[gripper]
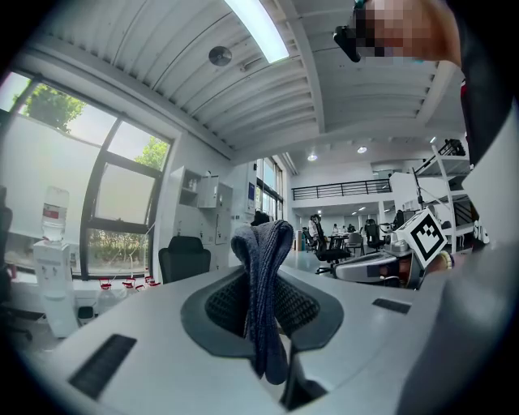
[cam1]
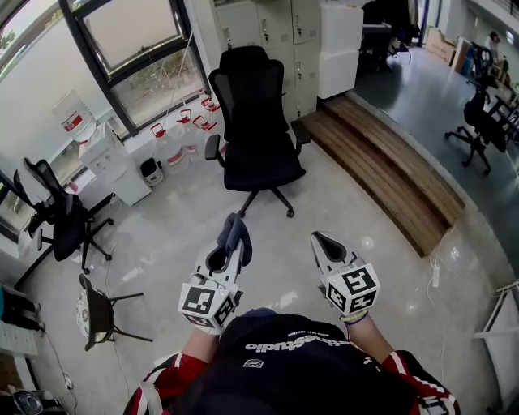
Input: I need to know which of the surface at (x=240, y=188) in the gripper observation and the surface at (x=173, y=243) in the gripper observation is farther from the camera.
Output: the surface at (x=240, y=188) in the gripper observation
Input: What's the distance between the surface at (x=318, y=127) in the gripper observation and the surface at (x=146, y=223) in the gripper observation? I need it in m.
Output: approx. 3.00 meters
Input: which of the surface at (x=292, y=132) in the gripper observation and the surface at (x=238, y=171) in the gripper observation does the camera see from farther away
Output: the surface at (x=238, y=171) in the gripper observation
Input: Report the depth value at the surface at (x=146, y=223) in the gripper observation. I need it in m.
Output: approx. 1.45 meters
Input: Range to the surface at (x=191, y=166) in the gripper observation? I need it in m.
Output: approx. 1.87 meters
